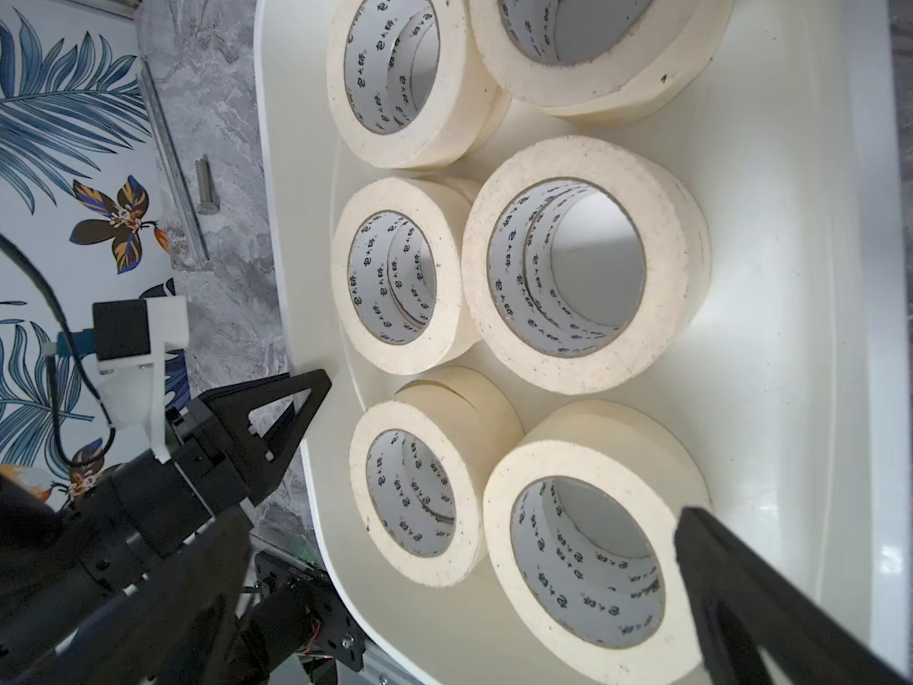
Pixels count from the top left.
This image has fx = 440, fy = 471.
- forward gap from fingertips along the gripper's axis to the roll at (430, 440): 14.6 cm
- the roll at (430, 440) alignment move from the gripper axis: left: 2.6 cm and down: 11.8 cm
